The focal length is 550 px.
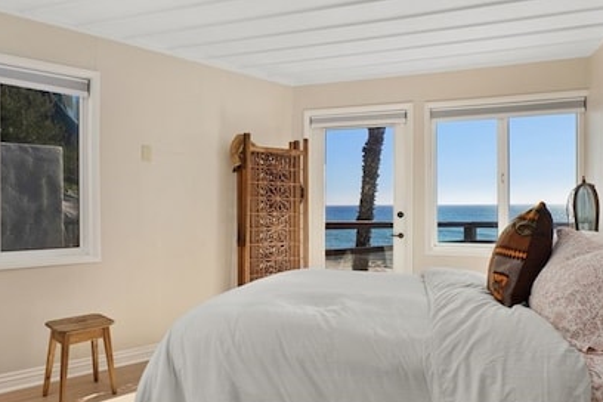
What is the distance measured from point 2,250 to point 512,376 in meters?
3.02

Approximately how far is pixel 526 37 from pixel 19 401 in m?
4.05

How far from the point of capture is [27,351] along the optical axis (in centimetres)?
338

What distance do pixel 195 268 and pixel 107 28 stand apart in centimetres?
197

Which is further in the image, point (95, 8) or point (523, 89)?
point (523, 89)

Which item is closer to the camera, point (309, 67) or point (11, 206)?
point (11, 206)

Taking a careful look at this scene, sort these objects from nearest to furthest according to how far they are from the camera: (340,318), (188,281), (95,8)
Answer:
(340,318), (95,8), (188,281)

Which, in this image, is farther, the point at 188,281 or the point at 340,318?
the point at 188,281

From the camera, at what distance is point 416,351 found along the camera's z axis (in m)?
1.83

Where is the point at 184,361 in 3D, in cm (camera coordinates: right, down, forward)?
(-47, 63, 215)

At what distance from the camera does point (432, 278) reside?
2.86 m

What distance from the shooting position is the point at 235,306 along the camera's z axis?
222 centimetres

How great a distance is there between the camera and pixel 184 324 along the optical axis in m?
2.22

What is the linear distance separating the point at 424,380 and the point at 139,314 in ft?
9.15

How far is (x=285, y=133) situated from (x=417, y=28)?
1964 mm

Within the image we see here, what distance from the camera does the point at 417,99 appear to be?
16.4ft

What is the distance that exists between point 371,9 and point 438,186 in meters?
2.07

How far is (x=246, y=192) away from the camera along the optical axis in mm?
4715

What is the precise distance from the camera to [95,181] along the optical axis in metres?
3.76

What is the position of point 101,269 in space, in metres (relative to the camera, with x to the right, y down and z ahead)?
(-1.41, 0.48, 3.79)

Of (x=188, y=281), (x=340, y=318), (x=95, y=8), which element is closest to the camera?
(x=340, y=318)

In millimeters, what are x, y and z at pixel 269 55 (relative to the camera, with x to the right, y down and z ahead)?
(-261, -1168, 4441)

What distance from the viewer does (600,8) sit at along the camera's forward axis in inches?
135
